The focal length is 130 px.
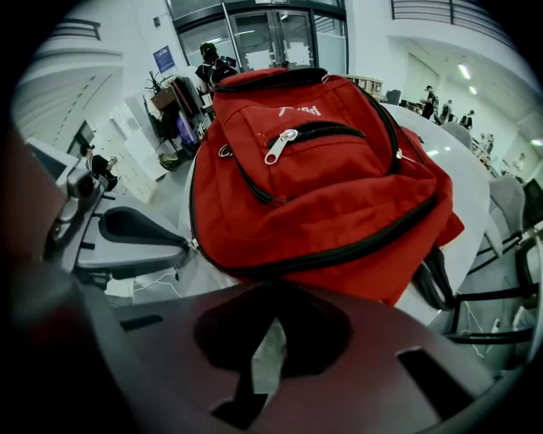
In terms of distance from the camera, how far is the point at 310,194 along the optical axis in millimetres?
104

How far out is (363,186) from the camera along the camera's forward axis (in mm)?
109

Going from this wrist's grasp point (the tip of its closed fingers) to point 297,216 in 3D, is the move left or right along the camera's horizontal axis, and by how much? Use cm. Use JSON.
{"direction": "right", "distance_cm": 2.4}

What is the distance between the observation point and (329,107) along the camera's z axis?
15.6 cm

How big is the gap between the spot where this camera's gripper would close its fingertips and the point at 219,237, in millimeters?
57

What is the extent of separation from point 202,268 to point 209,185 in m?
0.107

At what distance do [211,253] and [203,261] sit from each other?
0.035 metres

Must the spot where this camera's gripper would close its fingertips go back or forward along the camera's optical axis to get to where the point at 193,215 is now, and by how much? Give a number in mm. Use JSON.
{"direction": "forward", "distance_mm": 25}

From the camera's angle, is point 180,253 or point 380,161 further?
point 380,161

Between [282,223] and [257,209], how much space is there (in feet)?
0.139

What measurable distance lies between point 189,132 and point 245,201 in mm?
2415

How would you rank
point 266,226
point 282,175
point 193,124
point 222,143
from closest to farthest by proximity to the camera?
point 266,226
point 282,175
point 222,143
point 193,124

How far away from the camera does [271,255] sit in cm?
10.0

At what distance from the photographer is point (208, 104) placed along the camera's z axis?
1.295 meters

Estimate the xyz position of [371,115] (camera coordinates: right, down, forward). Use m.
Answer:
(0.134, -0.142, 0.128)

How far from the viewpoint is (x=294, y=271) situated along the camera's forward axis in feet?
0.329

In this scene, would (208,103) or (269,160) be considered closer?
(269,160)

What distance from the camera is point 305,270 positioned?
9.6 cm

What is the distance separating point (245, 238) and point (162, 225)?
0.312 ft

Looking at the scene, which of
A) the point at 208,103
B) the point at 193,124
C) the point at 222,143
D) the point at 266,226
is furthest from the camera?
the point at 193,124

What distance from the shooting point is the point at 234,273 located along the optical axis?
101 mm

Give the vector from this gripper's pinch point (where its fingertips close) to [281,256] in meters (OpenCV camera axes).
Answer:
(0.011, -0.021, -0.007)

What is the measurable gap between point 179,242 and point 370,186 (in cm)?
20.4

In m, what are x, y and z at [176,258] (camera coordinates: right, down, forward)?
(-0.099, 0.042, 0.106)

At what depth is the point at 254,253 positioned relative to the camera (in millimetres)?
100

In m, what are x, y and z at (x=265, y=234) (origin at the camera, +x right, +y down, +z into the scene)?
(-0.009, 0.014, 0.100)

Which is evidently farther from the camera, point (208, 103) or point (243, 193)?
point (208, 103)
